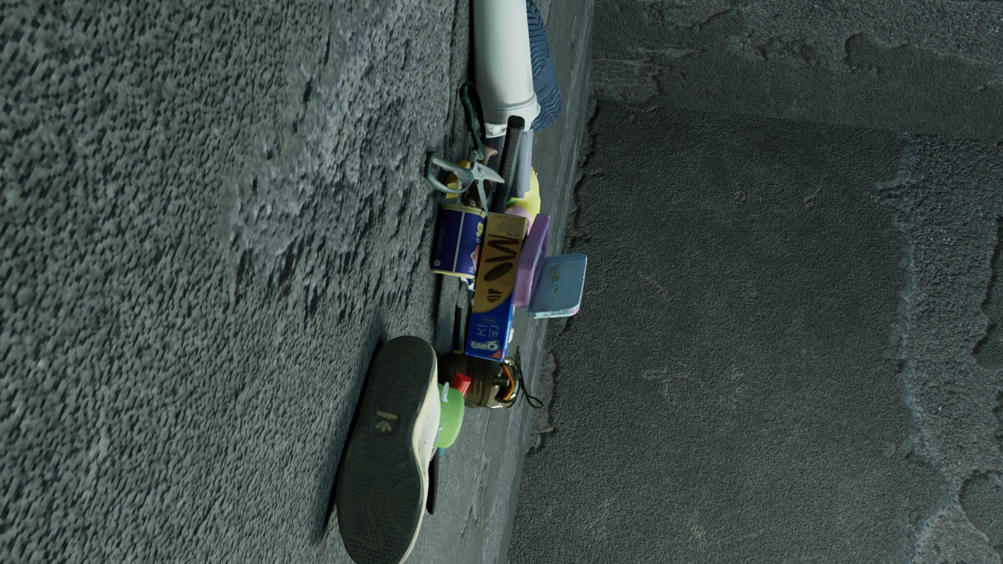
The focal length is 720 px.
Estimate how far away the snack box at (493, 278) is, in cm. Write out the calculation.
Edges: (509, 215), (483, 359)
Physical size ≈ 20.7 cm
Size in the image = √((509 - 483)² + (359 - 215)²) = 146 px
Distance from the camera = focal length × physical size / size in the image = 720 × 20.7 / 146 = 102.1 cm
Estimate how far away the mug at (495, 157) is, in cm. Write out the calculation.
Edges: (523, 136), (522, 197)
Physical size ≈ 10.1 cm
Size in the image = √((523 - 522)² + (197 - 136)²) = 61 px
Distance from the camera = focal length × physical size / size in the image = 720 × 10.1 / 61 = 119.2 cm
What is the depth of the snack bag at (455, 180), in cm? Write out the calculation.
Edges: (462, 159), (449, 199)
Physical size ≈ 5.9 cm
Size in the image = √((462 - 449)² + (199 - 159)²) = 42 px
Distance from the camera = focal length × physical size / size in the image = 720 × 5.9 / 42 = 101.1 cm
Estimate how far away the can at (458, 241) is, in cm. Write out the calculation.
Edges: (465, 205), (452, 276)
Physical size ≈ 10.0 cm
Size in the image = √((465 - 452)² + (276 - 205)²) = 72 px
Distance from the camera = focal length × physical size / size in the image = 720 × 10.0 / 72 = 100.0 cm
